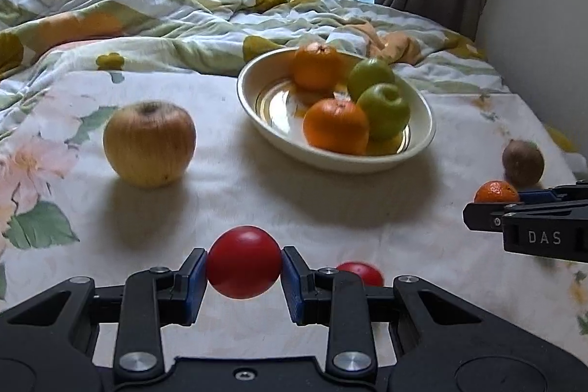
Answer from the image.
Grasp planning: width of the large yellow-red apple at pixel 148,142? Round it. Answer in a sentence. The width across the large yellow-red apple at pixel 148,142 works out to 0.07 meters.
Which is at less depth: the large yellow-red apple at pixel 148,142 or the red tomato at pixel 243,268? Answer in a sentence. Of the large yellow-red apple at pixel 148,142 and the red tomato at pixel 243,268, nearest the camera position is the red tomato.
